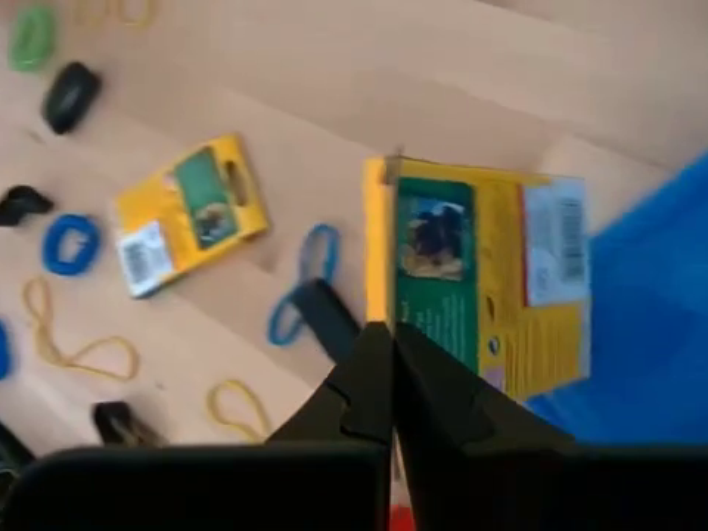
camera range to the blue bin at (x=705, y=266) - 21 centimeters
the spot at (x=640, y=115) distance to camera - 22 centimeters
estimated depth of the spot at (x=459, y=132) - 26 centimeters
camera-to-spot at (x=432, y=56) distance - 26 centimeters
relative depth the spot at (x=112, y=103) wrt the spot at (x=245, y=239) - 5 centimeters
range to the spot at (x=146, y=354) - 34 centimeters
